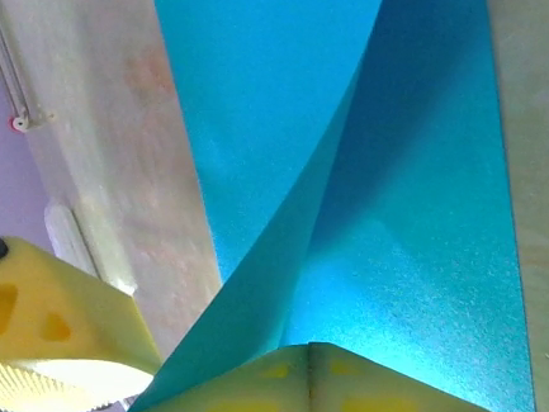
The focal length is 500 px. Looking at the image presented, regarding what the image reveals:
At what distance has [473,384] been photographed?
0.290 ft

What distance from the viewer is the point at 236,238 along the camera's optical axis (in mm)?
157

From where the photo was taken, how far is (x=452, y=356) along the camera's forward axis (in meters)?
0.091

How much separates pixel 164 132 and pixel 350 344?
0.334 ft

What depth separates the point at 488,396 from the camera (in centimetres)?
8.6

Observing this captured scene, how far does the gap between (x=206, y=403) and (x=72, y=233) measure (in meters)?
0.412

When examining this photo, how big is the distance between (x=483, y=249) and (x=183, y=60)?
0.336 feet

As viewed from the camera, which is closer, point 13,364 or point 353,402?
point 353,402

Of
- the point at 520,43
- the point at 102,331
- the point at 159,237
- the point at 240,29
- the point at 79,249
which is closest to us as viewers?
the point at 520,43

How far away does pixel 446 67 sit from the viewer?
0.068 metres

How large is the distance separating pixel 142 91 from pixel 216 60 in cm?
6.5

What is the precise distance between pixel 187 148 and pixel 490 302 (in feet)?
0.370

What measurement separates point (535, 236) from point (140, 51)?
144mm

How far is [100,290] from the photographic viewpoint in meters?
0.102

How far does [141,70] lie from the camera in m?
0.175

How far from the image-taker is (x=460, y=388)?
0.092 metres

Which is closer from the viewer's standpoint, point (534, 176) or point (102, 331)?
point (534, 176)

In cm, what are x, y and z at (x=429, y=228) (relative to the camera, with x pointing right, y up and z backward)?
(2.6, -0.4, -8.4)

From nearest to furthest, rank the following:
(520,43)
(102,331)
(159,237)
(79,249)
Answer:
1. (520,43)
2. (102,331)
3. (159,237)
4. (79,249)

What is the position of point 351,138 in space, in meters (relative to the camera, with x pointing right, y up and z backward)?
(0.015, 0.013, -0.092)

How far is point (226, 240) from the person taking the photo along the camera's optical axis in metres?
0.163

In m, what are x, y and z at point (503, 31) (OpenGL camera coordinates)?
(0.029, 0.022, -0.059)

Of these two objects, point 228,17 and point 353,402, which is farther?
point 228,17
